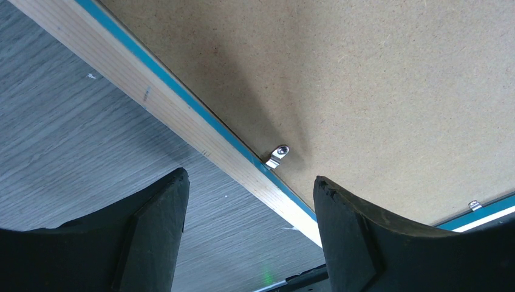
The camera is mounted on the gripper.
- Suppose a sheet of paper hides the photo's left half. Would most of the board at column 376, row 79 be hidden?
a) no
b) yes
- a)
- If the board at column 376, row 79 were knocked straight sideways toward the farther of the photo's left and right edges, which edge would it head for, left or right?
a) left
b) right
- a)
